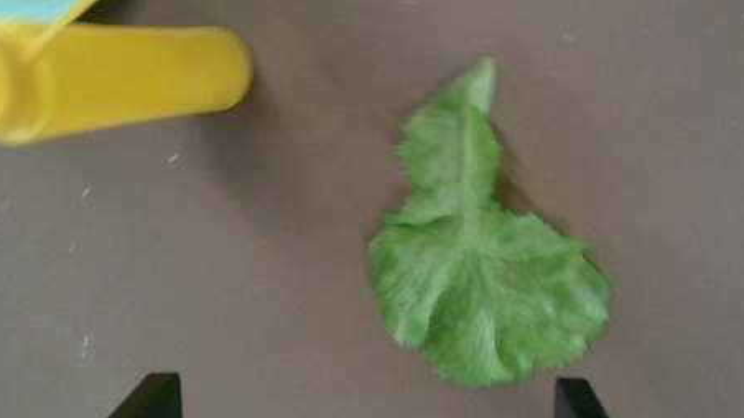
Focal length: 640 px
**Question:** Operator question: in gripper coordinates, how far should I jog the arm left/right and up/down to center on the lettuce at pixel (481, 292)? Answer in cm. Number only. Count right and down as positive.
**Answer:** 4.6, 2.9

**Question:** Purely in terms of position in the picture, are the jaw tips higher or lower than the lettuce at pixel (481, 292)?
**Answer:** lower

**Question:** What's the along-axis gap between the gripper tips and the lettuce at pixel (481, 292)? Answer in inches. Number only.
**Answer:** 6.5

